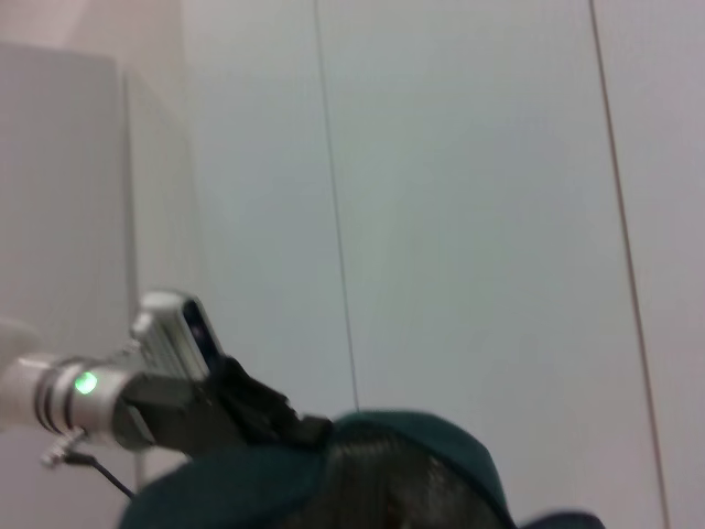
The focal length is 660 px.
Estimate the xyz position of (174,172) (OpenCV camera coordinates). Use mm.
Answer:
(-360, -184, 1298)

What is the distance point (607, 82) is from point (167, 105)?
97.8 centimetres

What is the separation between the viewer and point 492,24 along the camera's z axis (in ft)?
2.208

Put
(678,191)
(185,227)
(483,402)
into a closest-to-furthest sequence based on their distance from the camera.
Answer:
(678,191) → (483,402) → (185,227)

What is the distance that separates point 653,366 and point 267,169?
0.639 metres

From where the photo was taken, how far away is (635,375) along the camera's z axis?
1.823 ft

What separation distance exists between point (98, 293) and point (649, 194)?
1225 millimetres

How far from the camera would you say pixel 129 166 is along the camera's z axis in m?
1.536

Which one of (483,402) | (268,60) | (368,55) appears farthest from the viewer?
(268,60)

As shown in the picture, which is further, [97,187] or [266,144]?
[97,187]

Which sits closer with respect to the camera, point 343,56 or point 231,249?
point 343,56

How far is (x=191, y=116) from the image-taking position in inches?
47.98

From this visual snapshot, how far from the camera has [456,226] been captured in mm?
706

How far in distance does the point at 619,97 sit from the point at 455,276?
0.238 m

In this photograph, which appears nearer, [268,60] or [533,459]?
[533,459]

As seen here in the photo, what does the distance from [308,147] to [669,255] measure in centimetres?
52.2

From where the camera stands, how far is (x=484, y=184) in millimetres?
679

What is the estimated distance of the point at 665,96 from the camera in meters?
0.537

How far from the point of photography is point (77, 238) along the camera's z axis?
145.9cm

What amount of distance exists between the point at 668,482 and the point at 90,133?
1.373 m

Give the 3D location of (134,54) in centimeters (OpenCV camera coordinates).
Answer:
(-49.7, -46.9, 148.4)

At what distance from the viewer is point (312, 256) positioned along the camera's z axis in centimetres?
91.0

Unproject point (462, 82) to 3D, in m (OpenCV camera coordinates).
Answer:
(0.107, -0.195, 0.704)
